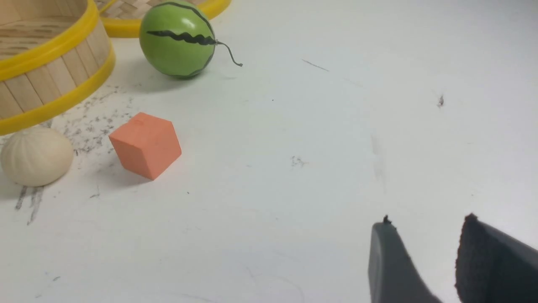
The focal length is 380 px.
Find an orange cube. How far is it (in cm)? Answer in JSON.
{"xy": [146, 144], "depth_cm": 29.1}
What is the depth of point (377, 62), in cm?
41.3
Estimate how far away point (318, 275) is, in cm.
23.9
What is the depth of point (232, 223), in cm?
27.3
